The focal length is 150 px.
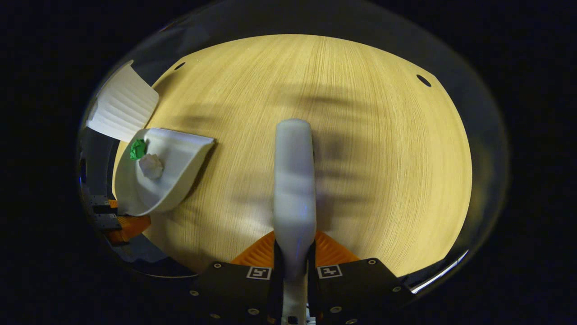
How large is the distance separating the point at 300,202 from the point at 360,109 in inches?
6.41

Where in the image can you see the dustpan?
[171, 180]

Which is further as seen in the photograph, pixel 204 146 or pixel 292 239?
pixel 204 146

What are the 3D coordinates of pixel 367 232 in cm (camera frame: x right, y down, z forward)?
(9.8, 9.4, 14.4)

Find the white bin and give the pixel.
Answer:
(122, 108)

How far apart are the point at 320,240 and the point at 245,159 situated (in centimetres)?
13.1

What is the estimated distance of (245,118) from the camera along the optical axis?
18.0 cm

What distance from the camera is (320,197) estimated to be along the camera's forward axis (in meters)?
0.155

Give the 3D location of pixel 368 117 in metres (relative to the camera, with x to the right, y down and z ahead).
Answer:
(0.108, -0.076, 0.166)

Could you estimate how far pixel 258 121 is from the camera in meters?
0.178

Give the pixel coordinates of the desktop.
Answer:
(383, 158)

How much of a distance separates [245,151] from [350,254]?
0.542 feet

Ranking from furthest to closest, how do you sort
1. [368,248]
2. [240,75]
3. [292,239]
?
[240,75]
[368,248]
[292,239]

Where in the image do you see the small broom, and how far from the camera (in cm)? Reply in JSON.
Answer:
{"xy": [294, 180], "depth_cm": 11.2}

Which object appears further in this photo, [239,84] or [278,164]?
[239,84]

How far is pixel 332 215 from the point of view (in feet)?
0.495

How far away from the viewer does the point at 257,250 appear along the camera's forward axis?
94 mm

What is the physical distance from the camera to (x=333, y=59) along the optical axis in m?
0.186

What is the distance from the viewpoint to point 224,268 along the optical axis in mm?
62

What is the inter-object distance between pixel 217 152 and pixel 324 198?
150mm

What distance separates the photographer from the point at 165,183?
0.593ft
